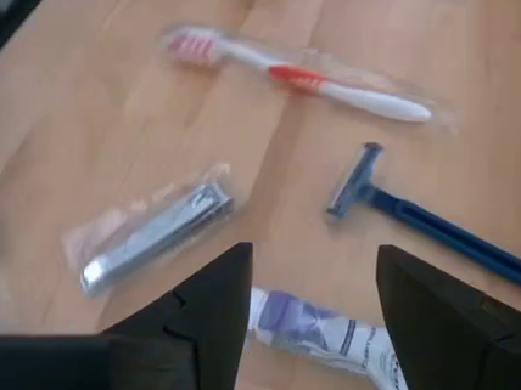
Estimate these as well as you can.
**Question:** Approaching the pink brush at (295, 78) to sweep it over to the blue razor at (448, 232): come at it from the left or right, in camera terms?
[A] right
[B] left
**Answer:** B

**Question:** Is the blue razor at (448, 232) the wrong answer to 'which is more to the left in this image, the blue razor at (448, 232) or the pink brush at (295, 78)?'
[A] no
[B] yes
**Answer:** B

